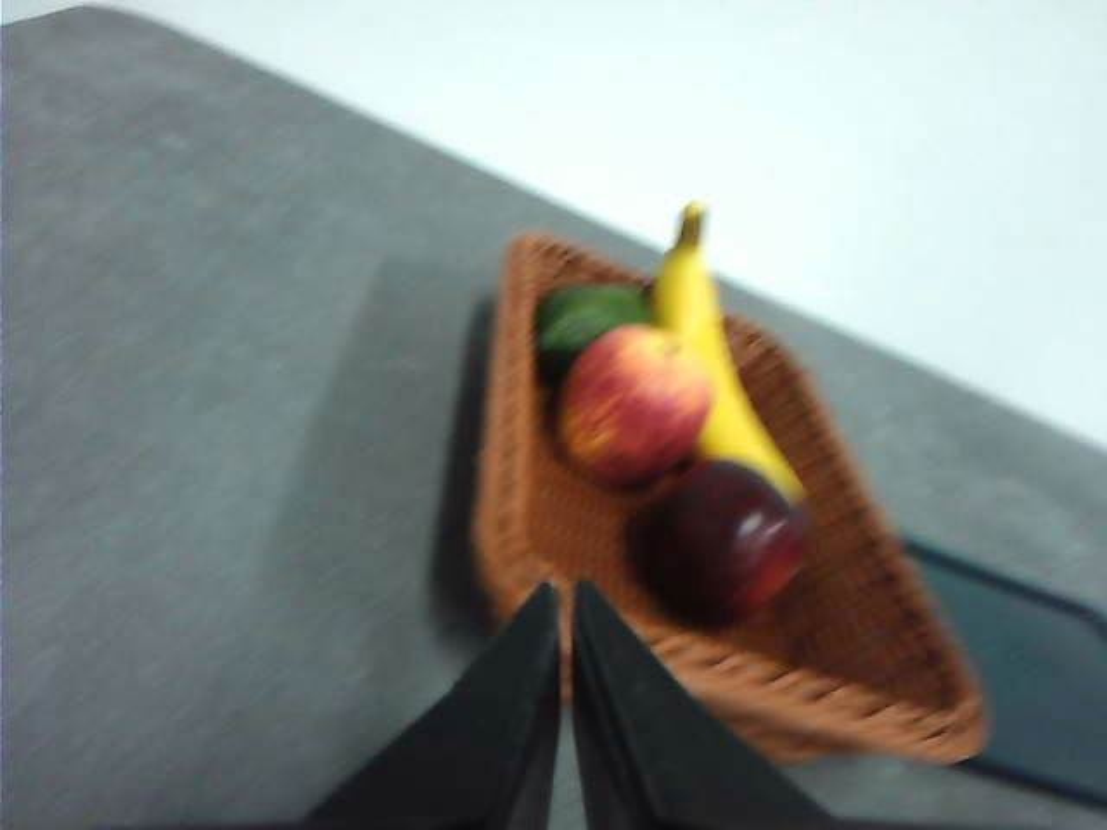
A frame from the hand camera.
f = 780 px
Operator: Imagine someone sliding the basket located at 521,521 over to the plum. Right or left, in the image?
Robot: right
Operator: To reach where the basket located at 521,521 sits, must the banana move closer to the camera or farther from the camera?
Robot: closer
Operator: Going by the image alone, is the banana on the right or the left of the basket located at 521,521?
Robot: right
Operator: Does the red-orange fruit located at 632,403 span less than 10 cm in width?
Robot: yep
